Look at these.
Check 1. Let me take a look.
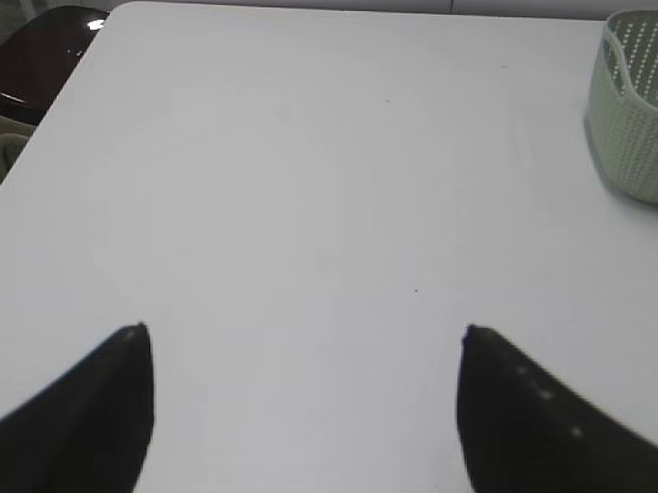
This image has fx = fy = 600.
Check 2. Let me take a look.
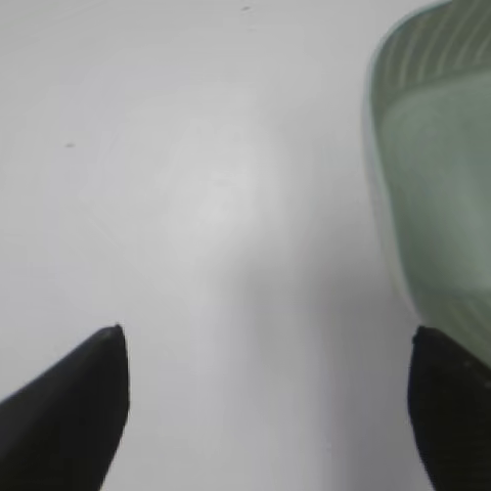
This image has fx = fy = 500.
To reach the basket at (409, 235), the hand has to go right.
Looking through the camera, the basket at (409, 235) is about 28.3 cm away.
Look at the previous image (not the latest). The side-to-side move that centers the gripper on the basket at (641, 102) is 23.1 cm to the right.
